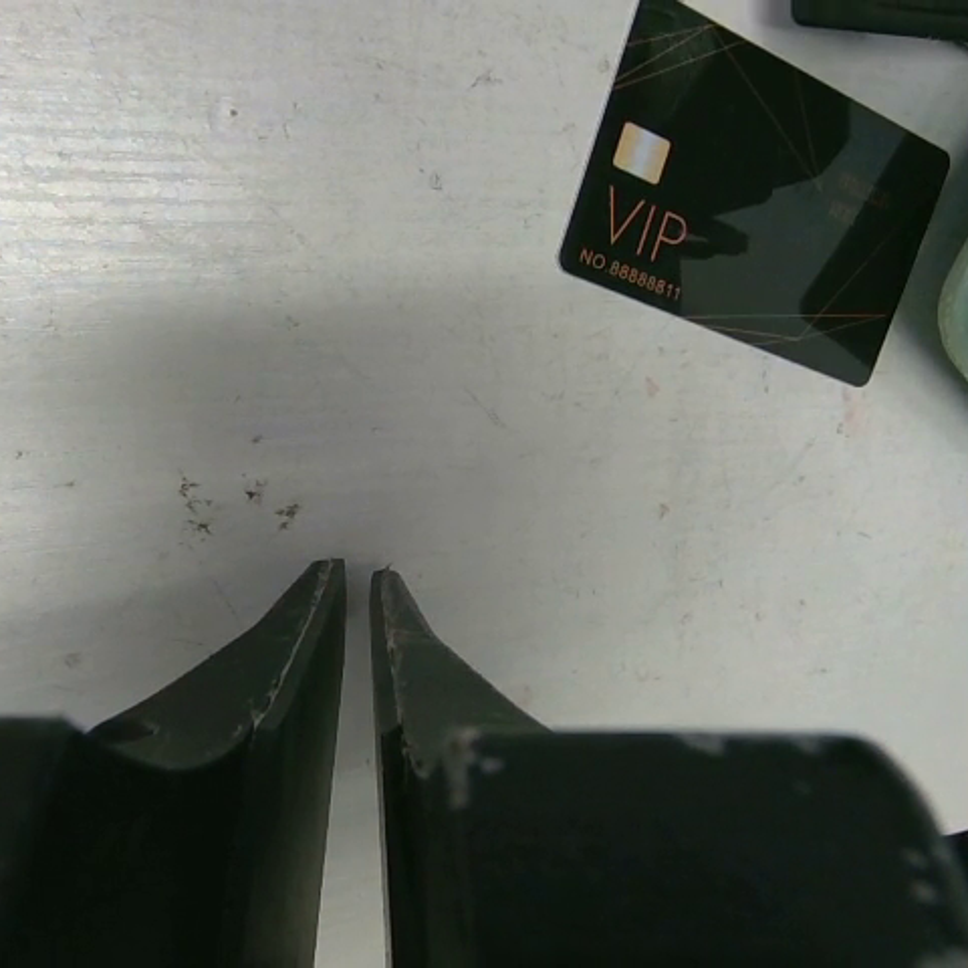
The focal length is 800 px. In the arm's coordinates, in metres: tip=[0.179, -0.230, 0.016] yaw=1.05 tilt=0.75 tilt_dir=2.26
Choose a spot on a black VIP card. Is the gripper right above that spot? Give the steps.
Black VIP card: at (755, 206)
Where the gripper would land: (348, 577)
Offset right in the image: about 0.085 m
Offset up in the image: about 0.073 m
Image right, in the arm's axes = (cos(yaw), sin(yaw)) = (cos(1.05), sin(1.05)) = (0.498, 0.867)
Image up, in the arm's axes = (-sin(yaw), cos(yaw)) = (-0.867, 0.498)
Move = offset right * image right + offset up * image up = 0.085 * (0.498, 0.867) + 0.073 * (-0.867, 0.498) = (-0.021, 0.110) m
New position = tip + move = (0.179, -0.230) + (-0.021, 0.110) = (0.158, -0.120) m
Length of the move = sqrt((-0.021)^2 + 0.110^2) = 0.112 m
Lined up (within 0.02 m)? 0.112 >= 0.02, so no
